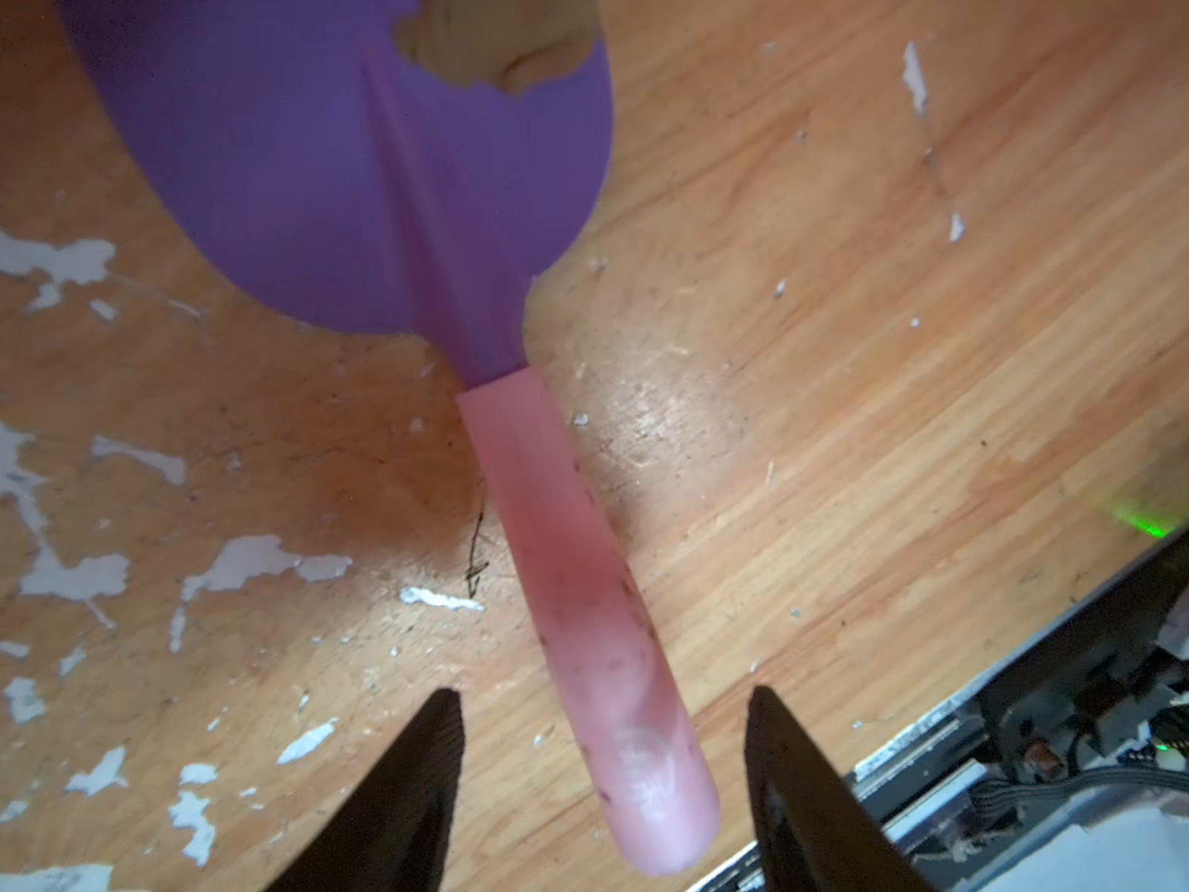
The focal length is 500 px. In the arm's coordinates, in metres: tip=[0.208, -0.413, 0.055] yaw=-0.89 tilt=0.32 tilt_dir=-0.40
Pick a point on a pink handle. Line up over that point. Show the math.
Pink handle: at (624, 708)
Where the gripper would land: (596, 714)
Error right in the image ~ 0.005 m
Error up in the image ~ 0.002 m
Image right, in the arm's axes = (cos(yaw), sin(yaw)) = (cos(-0.89), sin(-0.89)) = (0.629, -0.777)
Image up, in the arm's axes = (-sin(yaw), cos(yaw)) = (0.777, 0.629)
Move = error right * image right + error up * image up = 0.005 * (0.629, -0.777) + 0.002 * (0.777, 0.629) = (0.005, -0.003) m
Target = tip + move = (0.208, -0.413) + (0.005, -0.003) = (0.213, -0.416) m
Length of the move = sqrt(0.005**2 + (-0.003)**2) = 0.006 m
Lined up already (within 0.02 m)? 0.006 < 0.02, so yes
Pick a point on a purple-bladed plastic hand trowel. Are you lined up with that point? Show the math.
Purple-bladed plastic hand trowel: at (382, 196)
Where the gripper would land: (596, 714)
Error right in the image ~ -0.029 m
Error up in the image ~ 0.087 m
Image right, in the arm's axes = (cos(yaw), sin(yaw)) = (cos(-0.89), sin(-0.89)) = (0.629, -0.777)
Image up, in the arm's axes = (-sin(yaw), cos(yaw)) = (0.777, 0.629)
Move = error right * image right + error up * image up = -0.029 * (0.629, -0.777) + 0.087 * (0.777, 0.629) = (0.049, 0.077) m
Target = tip + move = (0.208, -0.413) + (0.049, 0.077) = (0.257, -0.336) m
Length of the move = sqrt(0.049**2 + 0.077**2) = 0.091 m
Lined up (within 0.02 m)? 0.091 >= 0.02, so no
